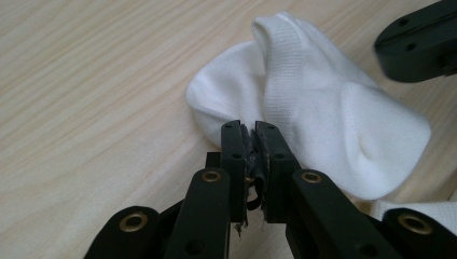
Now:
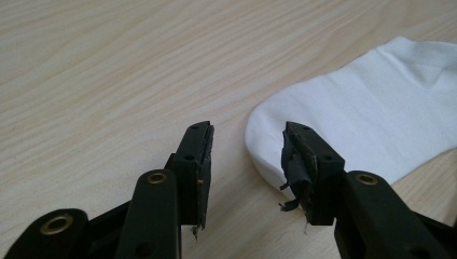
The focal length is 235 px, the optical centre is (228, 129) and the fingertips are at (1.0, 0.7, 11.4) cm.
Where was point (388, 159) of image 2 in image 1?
[308, 158]
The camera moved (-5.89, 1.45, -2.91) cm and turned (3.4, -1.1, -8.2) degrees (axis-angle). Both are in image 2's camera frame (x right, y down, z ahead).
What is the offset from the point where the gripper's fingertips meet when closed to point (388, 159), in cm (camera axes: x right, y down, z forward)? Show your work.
Match in image 1: (308, 158)
Lens distortion: small
Corrected for the turn = (308, 158) rotated by (-3.4, 1.1, 8.2) degrees = (308, 184)
Disparity in x = 308 − 388 = -80 px
Pixels from centre = 308 − 228 = 80 px
Depth = (focal length × move right − pixels from centre × move ahead) ÷ disparity = (235 × (-5.89) − 80 × (-2.91)) ÷ (-80) = (-1384.15 − (-232.8)) ÷ (-80) = -1151.35 ÷ (-80) = 14.4 cm
Right of the camera = (x − centre x) × depth ÷ focal length = (388 − 228) × 14.4 ÷ 235 = 9.8 cm
Down from the camera = (y − centre y) × depth ÷ focal length = (159 − 129) × 14.4 ÷ 235 = 1.8 cm
Offset = (right, down, depth) − fingertips = (9.8, 1.8, 14.4) − (1.0, 0.7, 11.4) = (8.8, 1.1, 3.0) cm
Is that point where the fingertips would close? no
